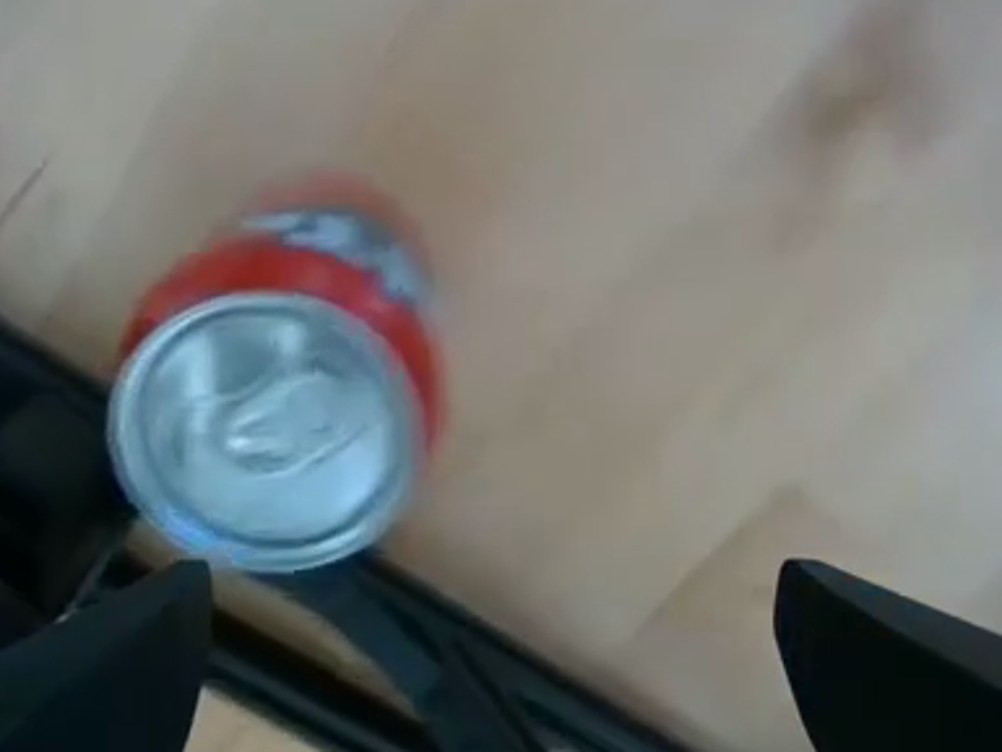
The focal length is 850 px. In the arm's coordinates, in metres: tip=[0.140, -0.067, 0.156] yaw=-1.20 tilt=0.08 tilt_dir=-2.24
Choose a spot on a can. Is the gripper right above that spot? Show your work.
Can: at (274, 402)
Where the gripper would land: (447, 425)
Gap right in the image ≈ -0.032 m
Gap up in the image ≈ 0.008 m
Image right, in the arm's axes = (cos(yaw), sin(yaw)) = (cos(-1.20), sin(-1.20)) = (0.362, -0.932)
Image up, in the arm's axes = (-sin(yaw), cos(yaw)) = (0.932, 0.362)
Move = gap right * image right + gap up * image up = -0.032 * (0.362, -0.932) + 0.008 * (0.932, 0.362) = (-0.004, 0.033) m
Target = tip + move = (0.140, -0.067) + (-0.004, 0.033) = (0.136, -0.034) m
Length of the move = sqrt((-0.004)^2 + 0.033^2) = 0.033 m
Lined up (within 0.02 m)? 0.033 >= 0.02, so no
